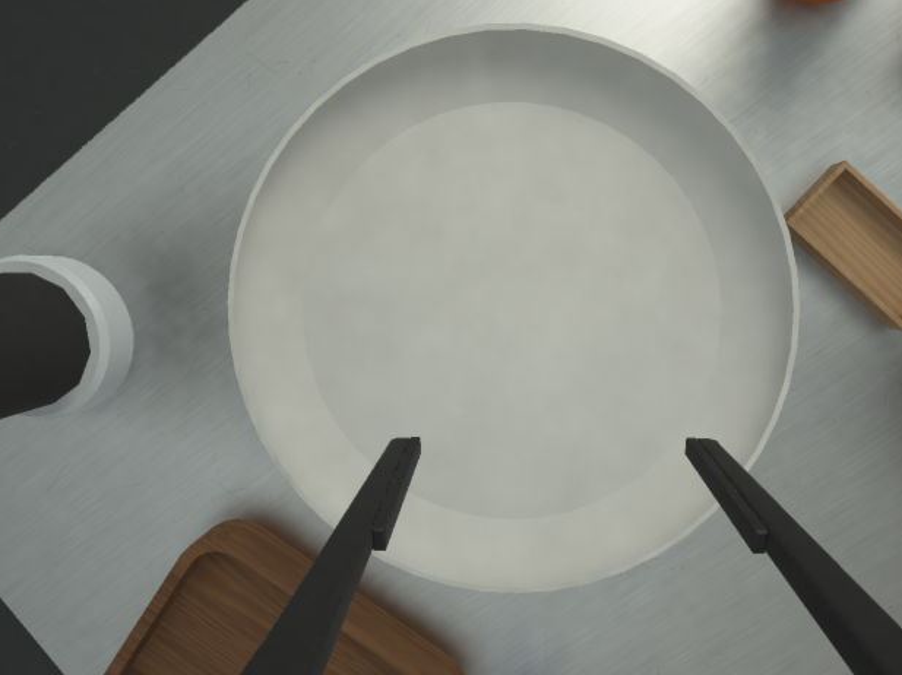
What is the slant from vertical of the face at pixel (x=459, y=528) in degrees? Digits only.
65
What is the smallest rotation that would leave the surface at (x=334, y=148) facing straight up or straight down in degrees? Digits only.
31
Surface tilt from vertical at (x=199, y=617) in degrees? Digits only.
90
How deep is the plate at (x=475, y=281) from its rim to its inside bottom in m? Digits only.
0.024
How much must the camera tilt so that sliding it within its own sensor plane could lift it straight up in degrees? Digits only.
78
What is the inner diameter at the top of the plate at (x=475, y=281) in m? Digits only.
0.271
